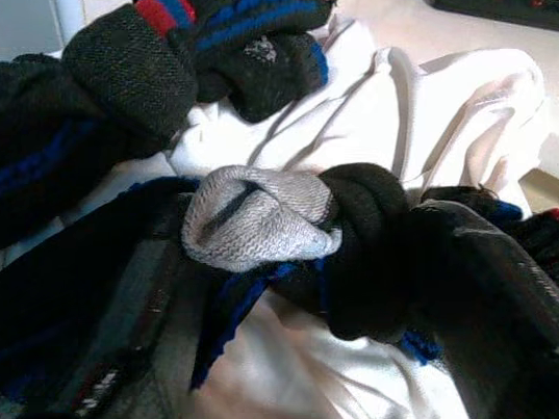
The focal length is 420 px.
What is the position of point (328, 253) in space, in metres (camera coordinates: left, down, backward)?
(-0.010, 0.009, -0.088)

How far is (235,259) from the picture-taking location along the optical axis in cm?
7.4

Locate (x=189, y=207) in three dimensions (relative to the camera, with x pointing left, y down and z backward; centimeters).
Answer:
(1.7, 0.0, -8.0)

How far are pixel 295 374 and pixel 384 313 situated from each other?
0.084 feet

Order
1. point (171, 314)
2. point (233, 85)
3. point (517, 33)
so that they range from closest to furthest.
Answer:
point (171, 314) → point (233, 85) → point (517, 33)

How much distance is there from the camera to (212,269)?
84 millimetres

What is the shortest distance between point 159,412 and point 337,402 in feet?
0.169

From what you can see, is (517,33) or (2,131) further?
(517,33)

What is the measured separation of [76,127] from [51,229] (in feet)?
0.101

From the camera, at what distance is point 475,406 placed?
70 millimetres

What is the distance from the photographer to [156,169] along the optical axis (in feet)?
0.396

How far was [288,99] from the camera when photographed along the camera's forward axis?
13.9 centimetres

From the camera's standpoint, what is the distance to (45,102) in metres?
0.096

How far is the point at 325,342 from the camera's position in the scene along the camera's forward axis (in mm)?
109

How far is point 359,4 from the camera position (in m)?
0.418

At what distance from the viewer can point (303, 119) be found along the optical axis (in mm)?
142

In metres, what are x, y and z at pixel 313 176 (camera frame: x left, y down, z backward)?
(-0.008, -0.008, -0.094)

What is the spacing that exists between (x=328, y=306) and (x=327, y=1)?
0.106 m

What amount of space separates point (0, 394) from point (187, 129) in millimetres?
79

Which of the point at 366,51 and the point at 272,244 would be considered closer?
the point at 272,244

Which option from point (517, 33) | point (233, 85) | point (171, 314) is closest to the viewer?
point (171, 314)

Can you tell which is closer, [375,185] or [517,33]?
[375,185]

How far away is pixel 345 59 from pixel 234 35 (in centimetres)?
5.5
